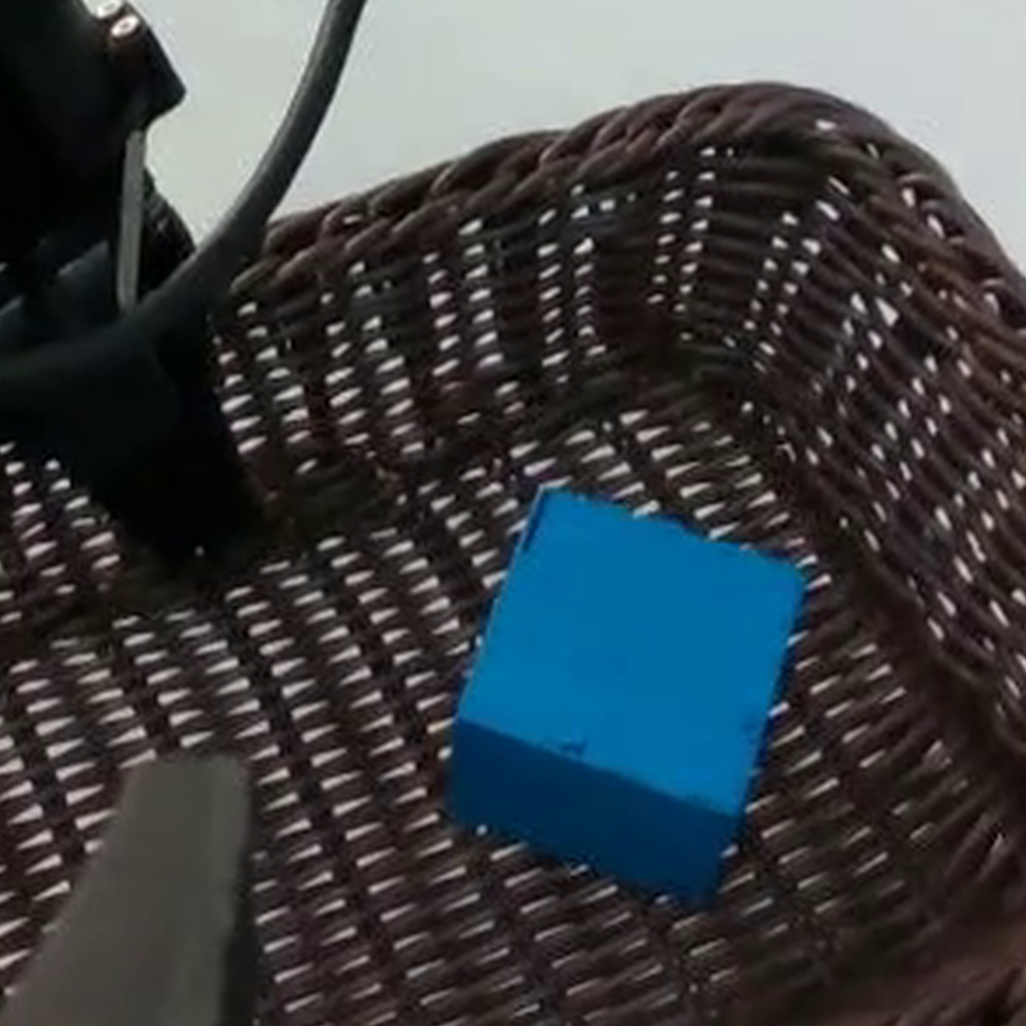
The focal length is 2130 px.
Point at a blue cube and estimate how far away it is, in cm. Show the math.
Position in the image: (621, 691)
Opposite edges: (567, 860), (678, 527)
Apparent size = √((678 - 567)² + (860 - 527)²) = 351 px
Real size ≈ 8.2 cm
Distance from the camera = focal length × real size / apparent size = 2130 × 8.2 / 351 = 49.8 cm
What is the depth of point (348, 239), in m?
0.521
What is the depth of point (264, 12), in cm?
75.0
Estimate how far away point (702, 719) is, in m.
0.476
